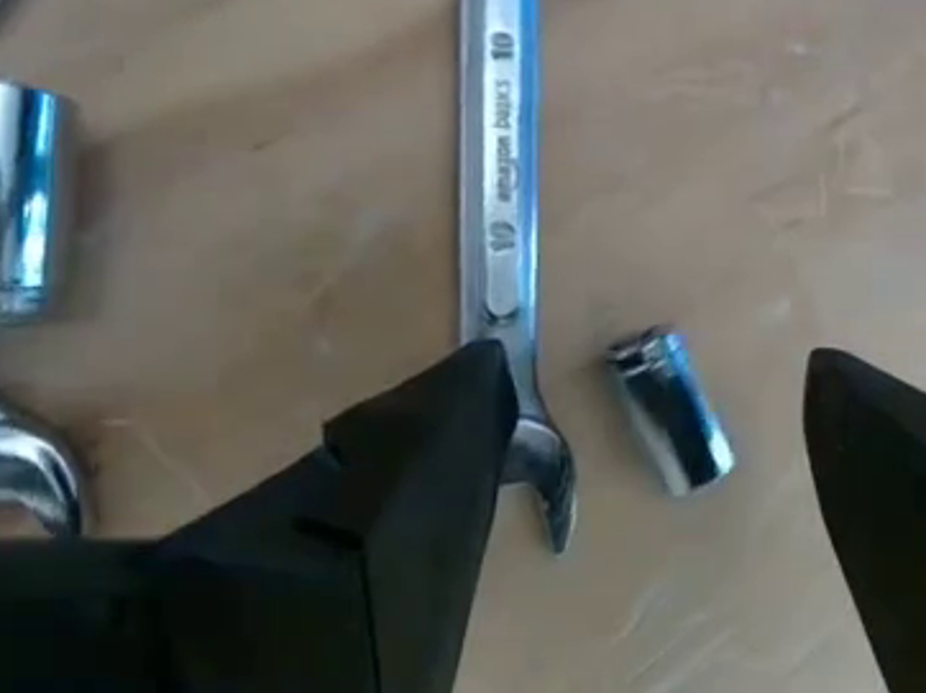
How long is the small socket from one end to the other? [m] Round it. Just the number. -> 0.02
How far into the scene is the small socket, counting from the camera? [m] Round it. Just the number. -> 0.10
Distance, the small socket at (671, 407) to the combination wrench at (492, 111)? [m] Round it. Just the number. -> 0.04
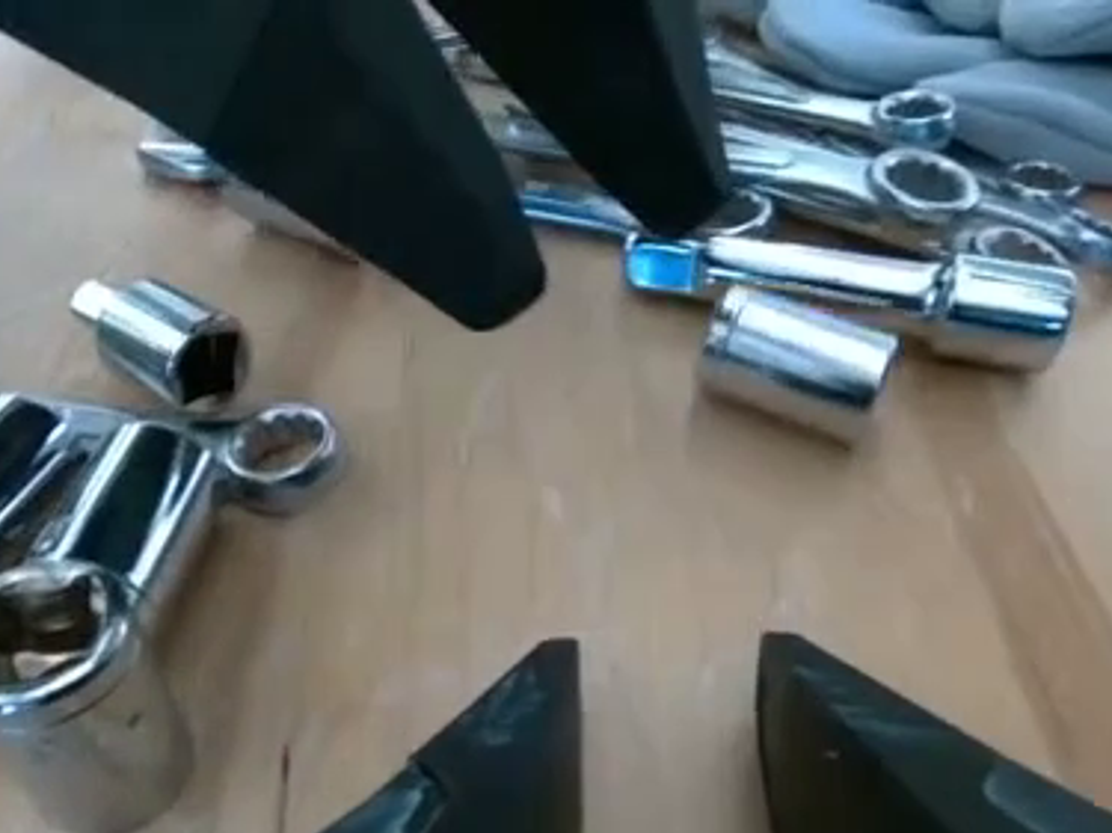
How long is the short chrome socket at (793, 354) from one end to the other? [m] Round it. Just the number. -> 0.03
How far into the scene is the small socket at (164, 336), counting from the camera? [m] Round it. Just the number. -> 0.13
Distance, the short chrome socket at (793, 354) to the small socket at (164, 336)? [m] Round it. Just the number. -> 0.09
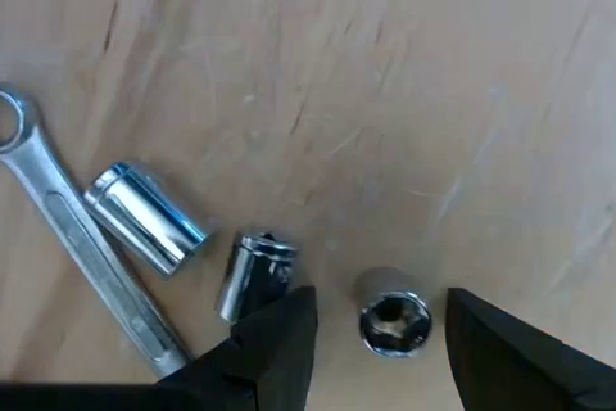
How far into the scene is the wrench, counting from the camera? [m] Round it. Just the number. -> 0.10
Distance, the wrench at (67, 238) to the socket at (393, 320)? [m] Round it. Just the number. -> 0.08
